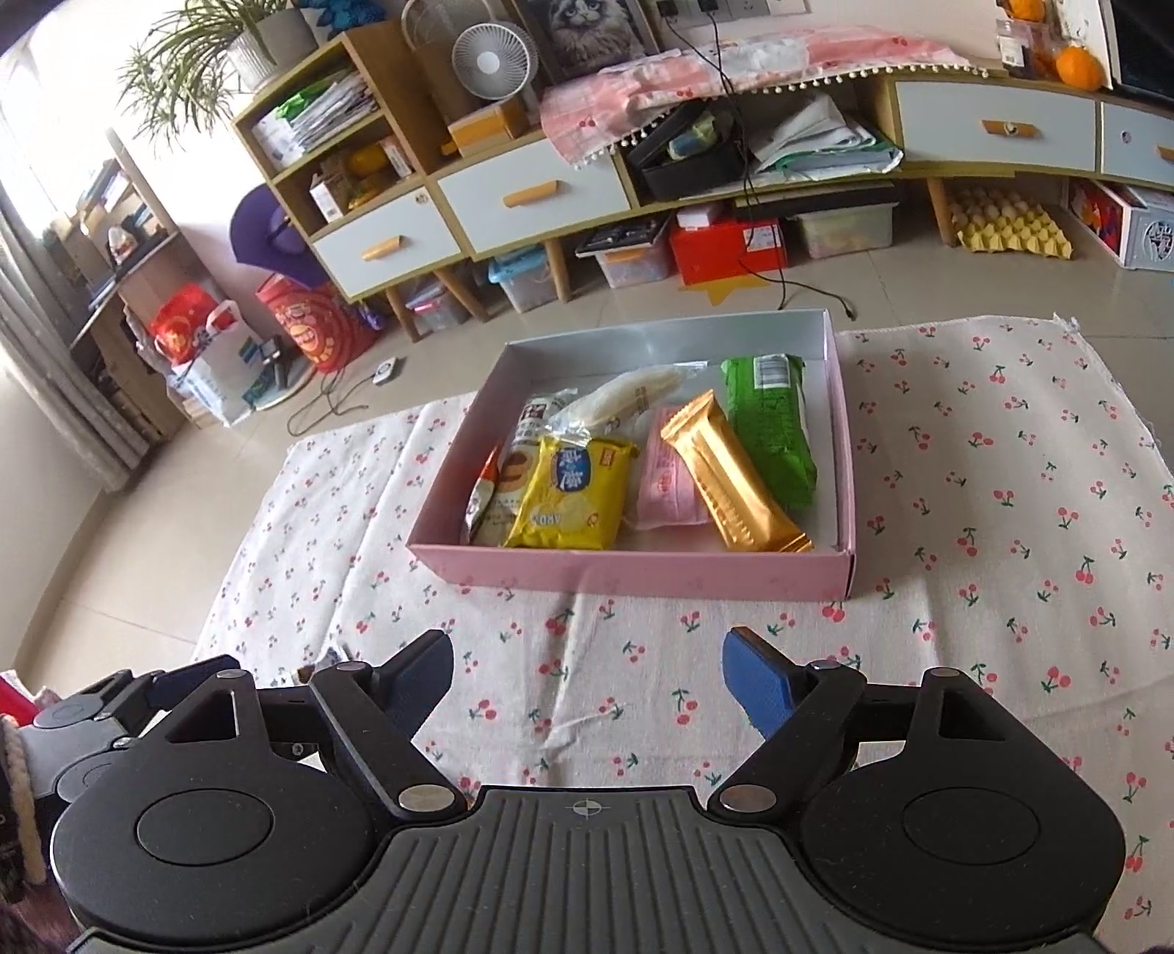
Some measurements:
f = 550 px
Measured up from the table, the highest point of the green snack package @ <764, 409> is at 44 mm.
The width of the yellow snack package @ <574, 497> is 55 mm.
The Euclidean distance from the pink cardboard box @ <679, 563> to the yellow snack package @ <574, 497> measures 73 mm.
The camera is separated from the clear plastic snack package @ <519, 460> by 347 mm.
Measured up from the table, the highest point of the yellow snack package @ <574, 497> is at 47 mm.
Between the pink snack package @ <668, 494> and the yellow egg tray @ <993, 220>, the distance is 1135 mm.
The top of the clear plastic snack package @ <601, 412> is 47 mm above the table.
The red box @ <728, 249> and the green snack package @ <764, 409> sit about 835 mm from each other.
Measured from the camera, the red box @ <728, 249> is 968 mm away.
